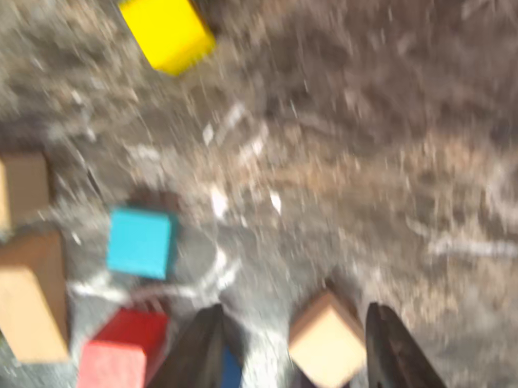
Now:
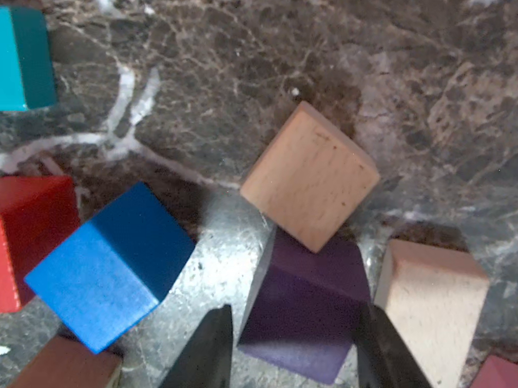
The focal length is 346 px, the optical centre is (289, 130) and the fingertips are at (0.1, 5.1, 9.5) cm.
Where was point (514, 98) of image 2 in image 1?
[451, 308]
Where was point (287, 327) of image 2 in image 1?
out of view
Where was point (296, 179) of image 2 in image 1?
[322, 349]
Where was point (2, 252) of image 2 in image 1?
[138, 375]
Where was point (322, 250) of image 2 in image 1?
out of view
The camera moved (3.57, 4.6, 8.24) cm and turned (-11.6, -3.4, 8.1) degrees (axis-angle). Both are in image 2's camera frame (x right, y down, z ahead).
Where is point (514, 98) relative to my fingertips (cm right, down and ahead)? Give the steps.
In image 1: (451, 308)
Lens distortion: small, but non-square pixels can throw off triangulation
Depth: about 10.9 cm
Right of the camera = (x - centre x) * depth / focal length = (514 - 289) * 10.9 / 346 = 7.1 cm
Down from the camera = (y - centre y) * depth / focal length = (98 - 130) * 10.9 / 346 = -1.0 cm
Offset = (right, down, depth) - fingertips = (7.1, -1.0, 10.9) - (0.1, 5.1, 9.5) = (7.0, -6.1, 1.4) cm
Between the fingers? no
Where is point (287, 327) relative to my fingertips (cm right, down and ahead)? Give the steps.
In image 1: out of view, so can't triangulate
Depth: about 9.6 cm
Right of the camera: about -0.1 cm
Down from the camera: about 5.1 cm
Offset = (right, down, depth) - fingertips = (-0.1, 5.1, 9.6) - (0.1, 5.1, 9.5) = (-0.2, 0.0, 0.1) cm
Between the fingers? yes
